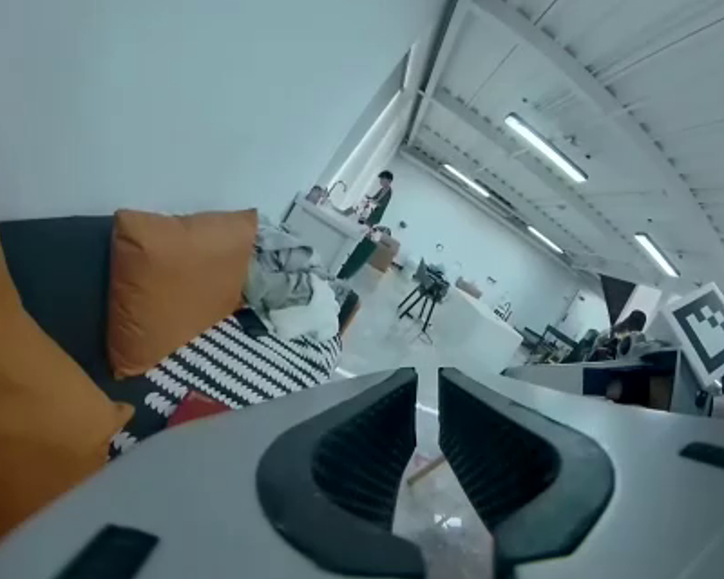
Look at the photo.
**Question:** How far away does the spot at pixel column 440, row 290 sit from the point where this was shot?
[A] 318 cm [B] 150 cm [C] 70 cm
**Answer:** [A] 318 cm

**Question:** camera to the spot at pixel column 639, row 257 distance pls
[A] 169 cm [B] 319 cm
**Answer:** [B] 319 cm

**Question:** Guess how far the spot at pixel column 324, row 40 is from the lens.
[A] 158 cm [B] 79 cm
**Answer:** [B] 79 cm

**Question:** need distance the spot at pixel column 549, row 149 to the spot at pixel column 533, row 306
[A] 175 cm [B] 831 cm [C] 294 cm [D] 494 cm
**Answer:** [C] 294 cm

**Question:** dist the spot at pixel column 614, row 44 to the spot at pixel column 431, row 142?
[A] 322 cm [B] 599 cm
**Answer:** [A] 322 cm

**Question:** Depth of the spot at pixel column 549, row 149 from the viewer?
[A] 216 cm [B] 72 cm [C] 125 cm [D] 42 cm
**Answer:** [A] 216 cm

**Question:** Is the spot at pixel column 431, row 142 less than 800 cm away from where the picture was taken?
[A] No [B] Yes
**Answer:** [B] Yes

